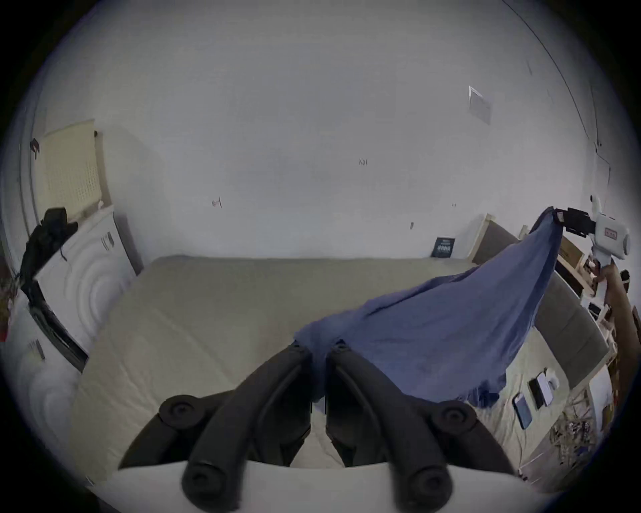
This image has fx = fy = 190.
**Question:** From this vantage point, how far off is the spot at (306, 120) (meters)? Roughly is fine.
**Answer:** 0.62 m

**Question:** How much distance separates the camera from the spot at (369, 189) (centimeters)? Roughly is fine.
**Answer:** 81 cm

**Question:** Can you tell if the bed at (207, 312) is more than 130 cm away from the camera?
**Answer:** nope

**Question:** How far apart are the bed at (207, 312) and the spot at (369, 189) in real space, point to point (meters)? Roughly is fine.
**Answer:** 0.84 m

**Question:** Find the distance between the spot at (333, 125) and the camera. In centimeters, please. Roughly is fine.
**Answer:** 64 cm

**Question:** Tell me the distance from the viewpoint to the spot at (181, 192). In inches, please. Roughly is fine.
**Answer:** 27 in

